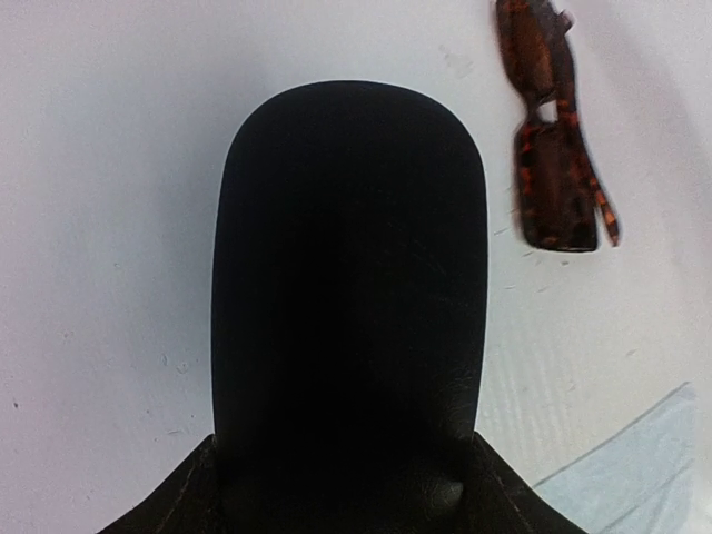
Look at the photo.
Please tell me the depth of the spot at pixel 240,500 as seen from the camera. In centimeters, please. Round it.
~7 cm
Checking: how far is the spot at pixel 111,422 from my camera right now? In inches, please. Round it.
~6 in
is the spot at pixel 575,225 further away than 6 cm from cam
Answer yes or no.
yes
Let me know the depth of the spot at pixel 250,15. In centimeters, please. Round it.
~17 cm
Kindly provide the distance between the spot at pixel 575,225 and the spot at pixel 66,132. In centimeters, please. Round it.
~26 cm
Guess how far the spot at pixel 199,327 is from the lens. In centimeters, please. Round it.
~15 cm
